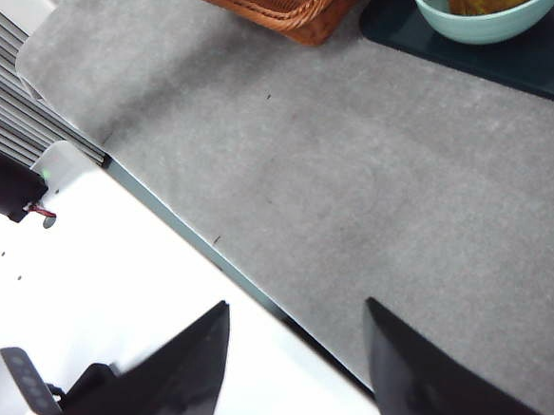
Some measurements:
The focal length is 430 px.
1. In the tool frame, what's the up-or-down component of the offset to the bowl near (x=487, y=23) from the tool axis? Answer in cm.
8.6 cm up
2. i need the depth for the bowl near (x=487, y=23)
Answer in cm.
30.9 cm
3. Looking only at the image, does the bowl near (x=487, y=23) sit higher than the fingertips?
Yes
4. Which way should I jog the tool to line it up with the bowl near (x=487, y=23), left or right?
Right
